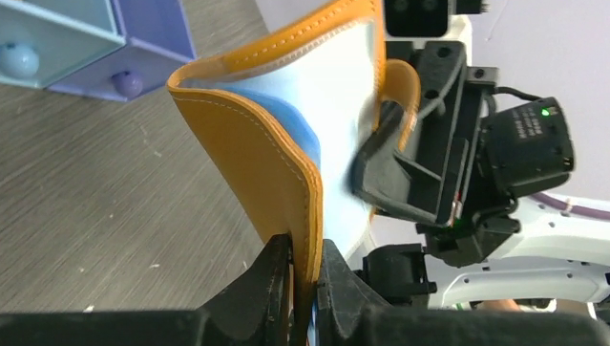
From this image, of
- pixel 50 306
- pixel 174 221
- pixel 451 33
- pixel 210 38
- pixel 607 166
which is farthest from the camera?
pixel 607 166

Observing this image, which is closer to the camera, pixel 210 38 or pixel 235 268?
pixel 235 268

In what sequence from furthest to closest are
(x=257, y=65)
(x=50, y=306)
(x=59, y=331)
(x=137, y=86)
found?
(x=137, y=86) → (x=50, y=306) → (x=257, y=65) → (x=59, y=331)

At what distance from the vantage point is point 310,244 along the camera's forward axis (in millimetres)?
116

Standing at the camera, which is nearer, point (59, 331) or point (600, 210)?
point (59, 331)

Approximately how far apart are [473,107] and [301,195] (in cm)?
16.6

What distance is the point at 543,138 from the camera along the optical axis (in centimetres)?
28.2

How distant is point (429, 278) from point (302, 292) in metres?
0.384

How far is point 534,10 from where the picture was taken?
607 millimetres

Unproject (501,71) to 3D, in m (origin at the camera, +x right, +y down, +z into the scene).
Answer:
(0.309, -0.159, 0.652)

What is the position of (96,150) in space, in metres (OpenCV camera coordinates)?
(-0.148, -0.016, 0.294)

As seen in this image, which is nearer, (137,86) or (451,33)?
(451,33)

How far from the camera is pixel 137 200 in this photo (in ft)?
1.036

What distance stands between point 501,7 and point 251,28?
1.208 feet

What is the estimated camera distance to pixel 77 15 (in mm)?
247

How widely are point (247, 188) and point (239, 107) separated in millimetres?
29

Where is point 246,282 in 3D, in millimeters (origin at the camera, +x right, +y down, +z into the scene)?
(-14, 26, 96)

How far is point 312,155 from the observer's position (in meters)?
0.128

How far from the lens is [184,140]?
15.32 inches

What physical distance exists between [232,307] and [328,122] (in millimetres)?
81

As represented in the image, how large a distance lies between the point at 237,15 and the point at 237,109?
19.93 inches

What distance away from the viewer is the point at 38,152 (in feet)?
0.830

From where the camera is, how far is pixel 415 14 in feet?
0.852
